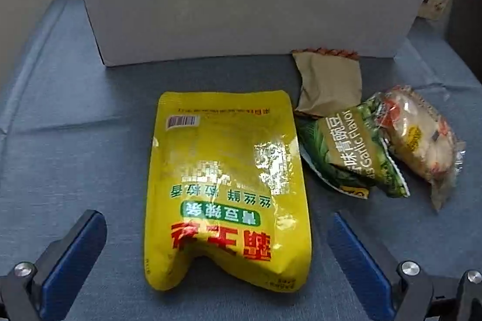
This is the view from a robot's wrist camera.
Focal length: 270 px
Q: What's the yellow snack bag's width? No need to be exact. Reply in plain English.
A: Somewhere near 3 inches.
